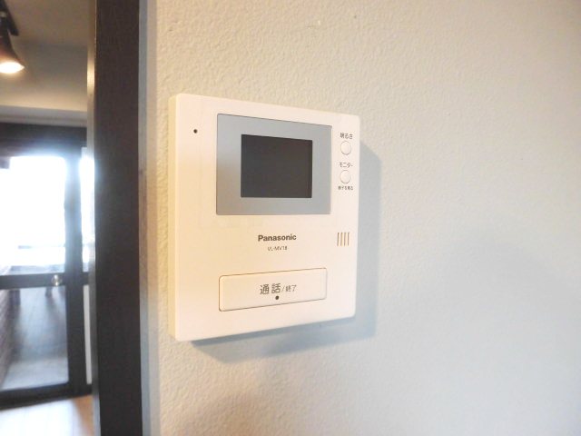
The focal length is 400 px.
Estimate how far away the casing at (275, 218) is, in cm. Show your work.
Edge pixels: (263, 103), (263, 331)
True size ≈ 13.8 cm
Apparent size = 331 - 103 = 228 px
Distance = focal length · true size / apparent size = 400 · 13.8 / 228 = 24.2 cm
